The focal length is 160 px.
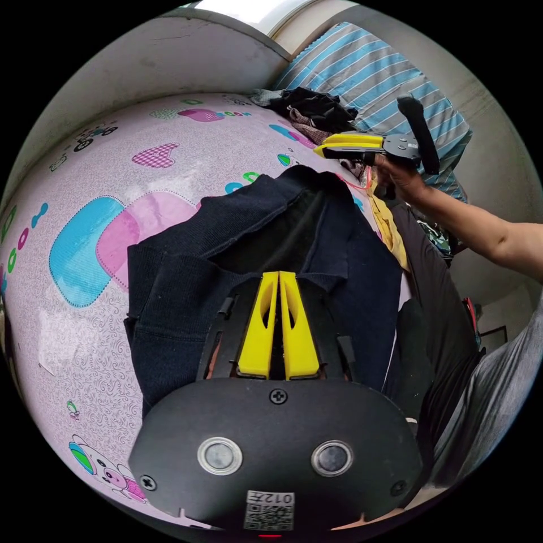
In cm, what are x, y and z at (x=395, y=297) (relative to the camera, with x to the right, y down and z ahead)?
(33.9, 6.1, 36.7)

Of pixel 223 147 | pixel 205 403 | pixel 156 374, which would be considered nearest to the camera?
pixel 205 403

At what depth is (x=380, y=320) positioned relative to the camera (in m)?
0.30

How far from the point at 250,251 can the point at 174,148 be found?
12.96 inches

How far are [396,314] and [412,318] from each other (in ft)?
0.19

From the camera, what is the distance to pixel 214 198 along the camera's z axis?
0.23m

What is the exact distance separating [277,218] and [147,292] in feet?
0.73

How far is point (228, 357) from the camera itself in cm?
6.5

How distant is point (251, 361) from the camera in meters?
0.07

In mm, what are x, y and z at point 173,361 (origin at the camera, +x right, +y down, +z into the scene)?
(-104, 89, 132)

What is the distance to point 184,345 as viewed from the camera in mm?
146

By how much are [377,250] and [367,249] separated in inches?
2.22

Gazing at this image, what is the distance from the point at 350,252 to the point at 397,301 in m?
0.21

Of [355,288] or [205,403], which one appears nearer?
[205,403]

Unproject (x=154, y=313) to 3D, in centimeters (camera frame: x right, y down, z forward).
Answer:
(-13.0, 4.1, 14.0)

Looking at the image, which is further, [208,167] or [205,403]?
[208,167]

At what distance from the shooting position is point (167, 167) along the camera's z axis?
0.23 m

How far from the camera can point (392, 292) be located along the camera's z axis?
36.5 centimetres

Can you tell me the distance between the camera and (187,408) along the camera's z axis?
4.0 centimetres

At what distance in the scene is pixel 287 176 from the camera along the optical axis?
0.35 metres

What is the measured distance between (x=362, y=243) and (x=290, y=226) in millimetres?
235

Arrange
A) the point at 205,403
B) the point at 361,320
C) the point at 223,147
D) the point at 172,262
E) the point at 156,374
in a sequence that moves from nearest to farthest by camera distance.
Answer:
the point at 205,403 < the point at 156,374 < the point at 172,262 < the point at 361,320 < the point at 223,147

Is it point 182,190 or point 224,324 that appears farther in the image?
point 182,190
